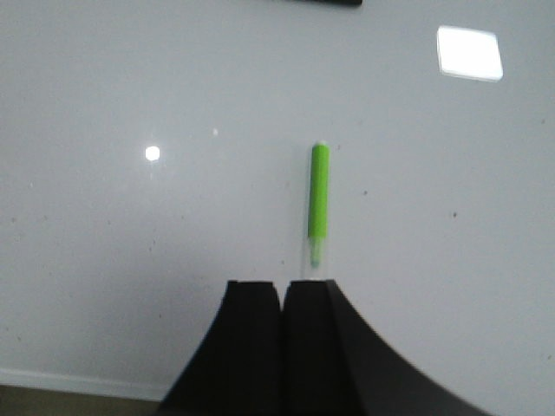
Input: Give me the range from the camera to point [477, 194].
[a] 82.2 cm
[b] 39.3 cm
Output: [b]
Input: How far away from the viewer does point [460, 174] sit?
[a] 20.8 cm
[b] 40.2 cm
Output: [b]
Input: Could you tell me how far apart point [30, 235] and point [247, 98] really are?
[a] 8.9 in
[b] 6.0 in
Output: [a]
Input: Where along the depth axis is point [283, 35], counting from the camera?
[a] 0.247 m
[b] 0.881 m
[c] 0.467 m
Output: [c]
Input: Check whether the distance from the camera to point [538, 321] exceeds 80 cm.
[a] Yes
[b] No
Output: [b]
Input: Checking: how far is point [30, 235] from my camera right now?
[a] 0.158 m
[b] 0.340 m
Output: [b]
